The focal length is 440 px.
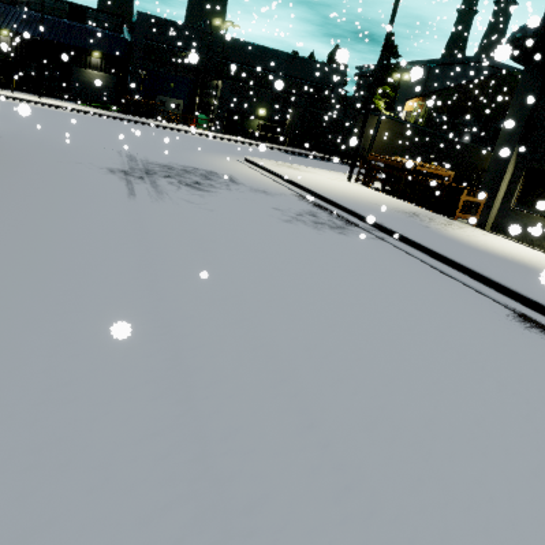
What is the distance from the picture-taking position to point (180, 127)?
39.9 m

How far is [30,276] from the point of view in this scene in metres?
5.13

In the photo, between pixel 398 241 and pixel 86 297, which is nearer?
pixel 86 297

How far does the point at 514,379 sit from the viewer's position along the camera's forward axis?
215 inches

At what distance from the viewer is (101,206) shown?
8876 millimetres

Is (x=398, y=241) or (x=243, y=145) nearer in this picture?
(x=398, y=241)

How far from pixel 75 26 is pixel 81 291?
55.2 meters

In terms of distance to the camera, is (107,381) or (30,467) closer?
(30,467)

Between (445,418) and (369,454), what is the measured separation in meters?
1.14

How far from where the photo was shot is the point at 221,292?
5.98m

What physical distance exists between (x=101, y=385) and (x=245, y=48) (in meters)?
52.4

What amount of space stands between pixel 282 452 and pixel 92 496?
1365 millimetres

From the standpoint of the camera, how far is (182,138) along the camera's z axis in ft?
102

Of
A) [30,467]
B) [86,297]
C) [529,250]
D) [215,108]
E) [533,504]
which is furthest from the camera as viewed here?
[215,108]

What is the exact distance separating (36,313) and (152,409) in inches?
73.2

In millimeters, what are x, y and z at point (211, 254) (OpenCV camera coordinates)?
(-1072, -314, 7436)

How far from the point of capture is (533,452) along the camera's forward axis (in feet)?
13.4

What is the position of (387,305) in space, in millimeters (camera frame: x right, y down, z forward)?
(1780, 505, 6970)

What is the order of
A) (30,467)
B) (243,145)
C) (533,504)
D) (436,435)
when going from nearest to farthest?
(30,467)
(533,504)
(436,435)
(243,145)

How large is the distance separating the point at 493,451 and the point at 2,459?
387 centimetres

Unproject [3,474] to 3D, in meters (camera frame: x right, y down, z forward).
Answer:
(-1.63, 1.22, 2.57)

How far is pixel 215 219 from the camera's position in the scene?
9.98 meters

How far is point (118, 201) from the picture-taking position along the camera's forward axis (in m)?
9.60
